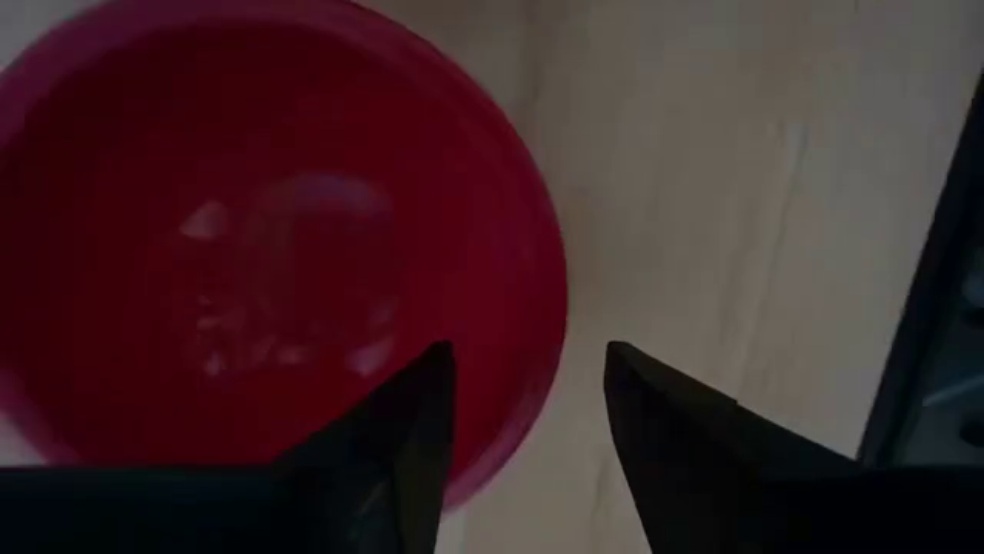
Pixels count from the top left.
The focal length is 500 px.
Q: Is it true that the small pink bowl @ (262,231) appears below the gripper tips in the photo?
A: No.
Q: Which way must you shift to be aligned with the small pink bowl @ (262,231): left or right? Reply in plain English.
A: With respect to the fingers, the small pink bowl @ (262,231) is located on the left.
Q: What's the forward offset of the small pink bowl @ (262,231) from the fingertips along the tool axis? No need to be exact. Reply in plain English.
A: The small pink bowl @ (262,231) lies ahead of the gripper tips, along the gripper axis, by 4 centimetres.
